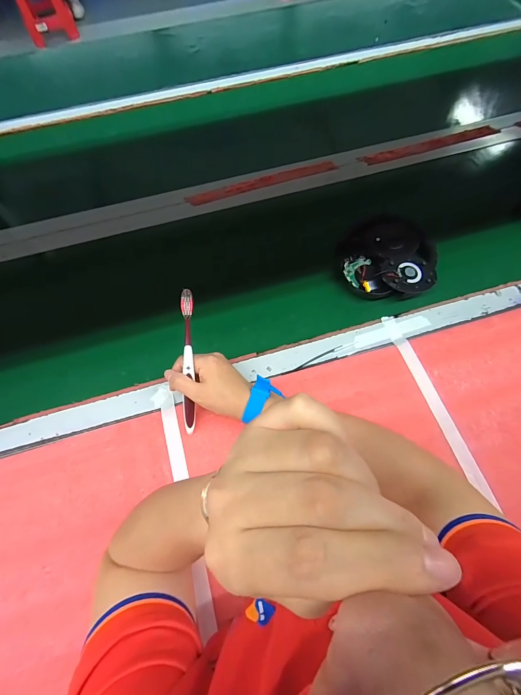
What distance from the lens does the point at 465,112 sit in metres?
1.223

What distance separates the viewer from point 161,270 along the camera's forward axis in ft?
2.812

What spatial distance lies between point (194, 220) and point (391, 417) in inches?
28.81

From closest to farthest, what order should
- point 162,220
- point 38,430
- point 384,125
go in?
point 38,430, point 162,220, point 384,125

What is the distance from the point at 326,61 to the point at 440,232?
1.710 feet

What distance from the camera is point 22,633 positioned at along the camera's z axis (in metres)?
0.325

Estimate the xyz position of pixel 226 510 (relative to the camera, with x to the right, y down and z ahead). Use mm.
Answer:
(-13, 62, 113)

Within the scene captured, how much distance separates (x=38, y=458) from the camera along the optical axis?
15.39 inches

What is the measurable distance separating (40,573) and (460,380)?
1.900 ft

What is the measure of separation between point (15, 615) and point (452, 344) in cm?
63.8

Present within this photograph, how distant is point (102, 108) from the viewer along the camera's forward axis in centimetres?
70.1

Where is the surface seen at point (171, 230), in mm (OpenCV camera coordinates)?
(-251, -331, 836)

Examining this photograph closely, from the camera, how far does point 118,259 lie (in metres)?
0.789

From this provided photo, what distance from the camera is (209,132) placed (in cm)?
76.8

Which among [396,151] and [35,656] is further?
[396,151]

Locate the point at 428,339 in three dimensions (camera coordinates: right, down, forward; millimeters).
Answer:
(247, -12, 437)

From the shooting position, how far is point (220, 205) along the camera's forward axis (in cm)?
56.6

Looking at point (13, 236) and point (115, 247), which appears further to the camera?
point (115, 247)

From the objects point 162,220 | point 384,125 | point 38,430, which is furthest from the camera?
point 384,125

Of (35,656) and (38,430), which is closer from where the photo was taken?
(35,656)

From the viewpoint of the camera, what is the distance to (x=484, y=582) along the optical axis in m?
0.237

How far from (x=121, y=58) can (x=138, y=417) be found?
94.3 cm

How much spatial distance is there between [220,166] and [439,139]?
52.2cm
